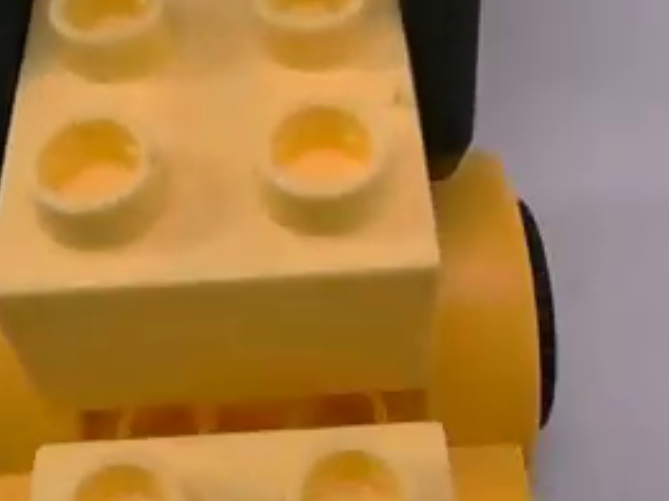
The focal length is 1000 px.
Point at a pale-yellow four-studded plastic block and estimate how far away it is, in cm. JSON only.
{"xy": [212, 258], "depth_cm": 7.4}
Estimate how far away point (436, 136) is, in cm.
9.1
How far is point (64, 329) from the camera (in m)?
0.076
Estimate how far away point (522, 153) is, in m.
0.147
